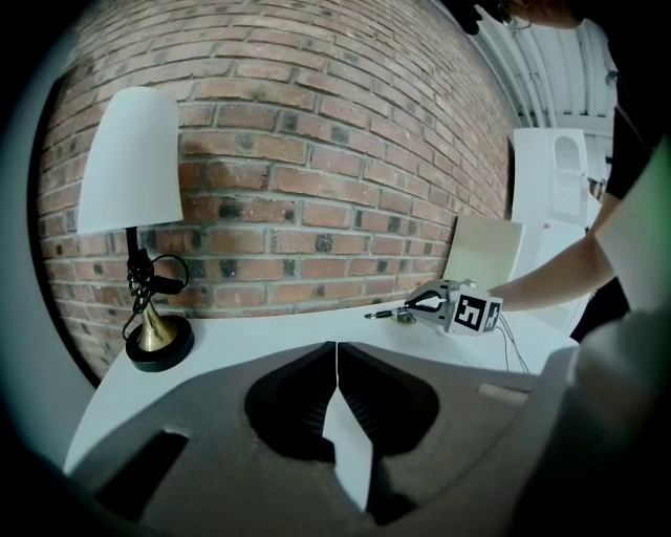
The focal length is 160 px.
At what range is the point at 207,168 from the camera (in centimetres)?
20.7

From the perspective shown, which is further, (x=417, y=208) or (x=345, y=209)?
(x=417, y=208)

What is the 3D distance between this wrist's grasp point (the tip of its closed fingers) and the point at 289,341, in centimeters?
21.4

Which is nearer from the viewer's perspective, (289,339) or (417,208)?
(289,339)

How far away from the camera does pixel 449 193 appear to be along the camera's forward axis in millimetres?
467

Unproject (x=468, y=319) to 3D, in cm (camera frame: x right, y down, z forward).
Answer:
(22.6, 9.2, 21.7)

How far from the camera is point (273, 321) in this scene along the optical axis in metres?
0.32

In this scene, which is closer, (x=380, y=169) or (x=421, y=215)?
(x=380, y=169)

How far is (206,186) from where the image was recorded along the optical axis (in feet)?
0.71

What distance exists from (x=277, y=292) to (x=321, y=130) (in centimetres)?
35.5

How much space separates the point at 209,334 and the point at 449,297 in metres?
0.47

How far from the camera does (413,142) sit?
1.146ft

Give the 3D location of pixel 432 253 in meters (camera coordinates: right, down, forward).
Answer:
(0.345, -0.045, 0.515)

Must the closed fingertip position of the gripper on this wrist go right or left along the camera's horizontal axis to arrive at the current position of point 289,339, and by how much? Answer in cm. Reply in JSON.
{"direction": "left", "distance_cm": 9.7}

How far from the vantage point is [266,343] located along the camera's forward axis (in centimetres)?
26.2

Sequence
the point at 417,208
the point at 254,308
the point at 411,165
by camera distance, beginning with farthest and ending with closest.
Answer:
the point at 417,208
the point at 411,165
the point at 254,308

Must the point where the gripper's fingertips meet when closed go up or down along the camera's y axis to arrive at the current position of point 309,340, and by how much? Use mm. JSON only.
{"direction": "down", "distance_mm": 92}

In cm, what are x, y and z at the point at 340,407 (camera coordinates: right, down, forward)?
(0.5, 18.9, 16.9)

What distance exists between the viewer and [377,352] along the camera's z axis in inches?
3.51

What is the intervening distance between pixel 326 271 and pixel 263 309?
171 millimetres

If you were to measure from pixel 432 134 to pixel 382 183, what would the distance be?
0.28m

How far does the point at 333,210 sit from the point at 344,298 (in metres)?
0.23

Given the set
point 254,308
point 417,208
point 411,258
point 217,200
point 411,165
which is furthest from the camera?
point 411,258

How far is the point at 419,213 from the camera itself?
1.422 ft

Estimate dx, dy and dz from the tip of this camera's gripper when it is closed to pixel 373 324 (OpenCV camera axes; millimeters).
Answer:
(81, 87, 247)

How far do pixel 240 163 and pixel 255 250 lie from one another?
0.545ft

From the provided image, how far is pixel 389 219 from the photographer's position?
395 mm
